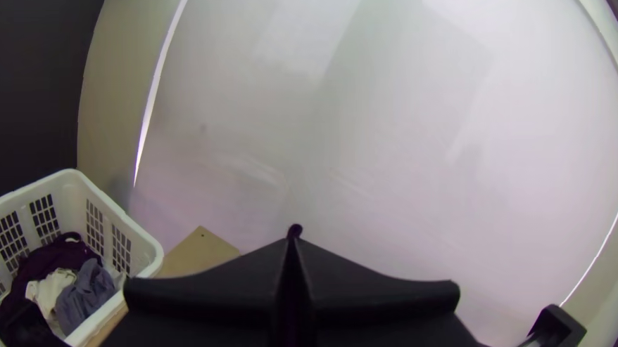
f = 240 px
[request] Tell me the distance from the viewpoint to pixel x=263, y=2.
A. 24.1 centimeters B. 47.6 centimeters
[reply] B
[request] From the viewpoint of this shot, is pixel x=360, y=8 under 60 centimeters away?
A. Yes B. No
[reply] A
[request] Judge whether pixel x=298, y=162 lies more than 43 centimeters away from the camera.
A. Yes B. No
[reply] A
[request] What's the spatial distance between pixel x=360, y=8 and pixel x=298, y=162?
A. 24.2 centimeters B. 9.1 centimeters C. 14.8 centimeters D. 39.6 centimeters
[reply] D
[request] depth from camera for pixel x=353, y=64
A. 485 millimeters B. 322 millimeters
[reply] A
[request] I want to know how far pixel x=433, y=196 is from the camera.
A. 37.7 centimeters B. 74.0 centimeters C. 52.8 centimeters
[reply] C
